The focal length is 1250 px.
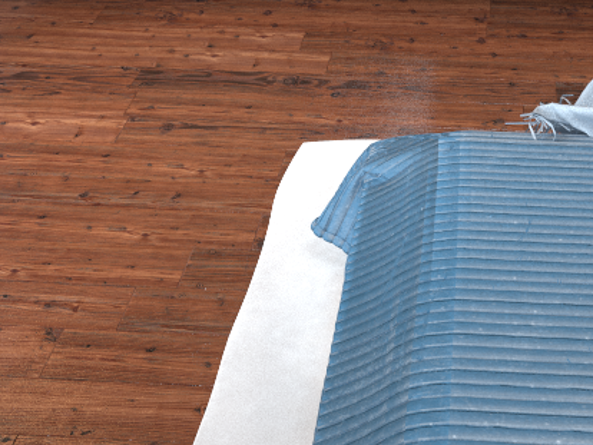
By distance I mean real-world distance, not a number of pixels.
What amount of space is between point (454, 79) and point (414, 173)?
3.20 feet

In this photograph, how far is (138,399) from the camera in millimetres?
2306

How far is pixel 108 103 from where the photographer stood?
127 inches

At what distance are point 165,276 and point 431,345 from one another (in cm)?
83

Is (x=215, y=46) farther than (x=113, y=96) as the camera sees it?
Yes

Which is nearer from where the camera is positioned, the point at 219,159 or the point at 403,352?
the point at 403,352

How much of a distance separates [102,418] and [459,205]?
0.68 meters

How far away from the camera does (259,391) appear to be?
2294 millimetres

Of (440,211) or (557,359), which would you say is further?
(440,211)

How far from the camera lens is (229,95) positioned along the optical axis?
3236 mm

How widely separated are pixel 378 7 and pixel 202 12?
1.70 ft

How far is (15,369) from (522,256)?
92 cm

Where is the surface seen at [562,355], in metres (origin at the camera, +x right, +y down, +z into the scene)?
(0.38, 0.19, 1.86)

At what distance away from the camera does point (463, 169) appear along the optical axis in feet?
7.55

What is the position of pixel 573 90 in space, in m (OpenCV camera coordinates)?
(0.71, -0.32, 3.19)

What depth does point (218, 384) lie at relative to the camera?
7.58ft

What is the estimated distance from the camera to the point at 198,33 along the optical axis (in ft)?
11.7

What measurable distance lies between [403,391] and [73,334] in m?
0.82

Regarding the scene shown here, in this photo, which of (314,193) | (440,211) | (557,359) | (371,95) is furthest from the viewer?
(371,95)

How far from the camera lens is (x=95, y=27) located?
361 cm

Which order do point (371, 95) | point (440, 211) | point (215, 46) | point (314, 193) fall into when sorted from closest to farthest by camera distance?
1. point (440, 211)
2. point (314, 193)
3. point (371, 95)
4. point (215, 46)

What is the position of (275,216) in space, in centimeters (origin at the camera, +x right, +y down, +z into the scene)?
(-4, -1, 274)

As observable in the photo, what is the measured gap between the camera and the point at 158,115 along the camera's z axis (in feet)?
10.4
